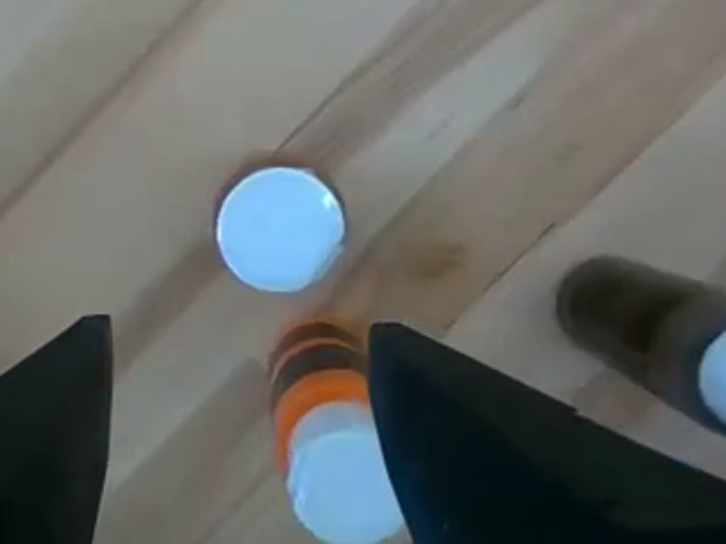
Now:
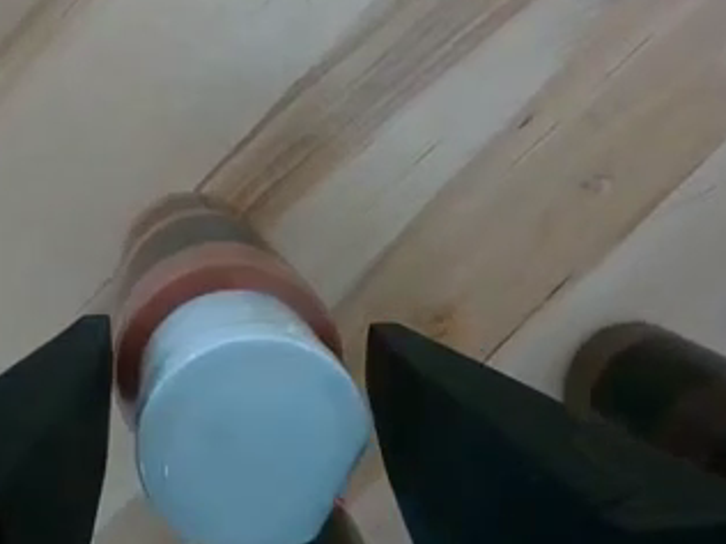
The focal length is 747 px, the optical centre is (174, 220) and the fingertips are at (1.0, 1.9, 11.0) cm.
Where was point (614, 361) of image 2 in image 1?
[598, 286]
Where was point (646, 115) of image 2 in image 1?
[612, 100]
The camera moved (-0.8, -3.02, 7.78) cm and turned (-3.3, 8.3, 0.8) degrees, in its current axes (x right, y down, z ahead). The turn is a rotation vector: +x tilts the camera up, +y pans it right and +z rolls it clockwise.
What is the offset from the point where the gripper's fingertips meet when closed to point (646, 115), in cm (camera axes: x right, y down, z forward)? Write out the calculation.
In image 1: (612, 100)
Lens distortion: small
Without the rotation = (612, 100) rotated by (3.3, -8.3, -0.8) degrees = (479, 60)
Disparity in x = 479 - 646 = -167 px
Pixels from centre = 479 - 174 = 305 px
Depth = (focal length · move right - pixels from centre · move ahead) / disparity = (747 · (-0.8) - 305 · 7.78) / (-167) = (-597.6 - 2372.9) / (-167) = -2970.5 / (-167) = 17.8 cm
Right of the camera ≈ 11.4 cm
Down from the camera ≈ -2.5 cm
Offset = (right, down, depth) - fingertips = (11.4, -2.5, 17.8) - (1.0, 1.9, 11.0) = (10.4, -4.4, 6.8) cm
Between the fingers? no
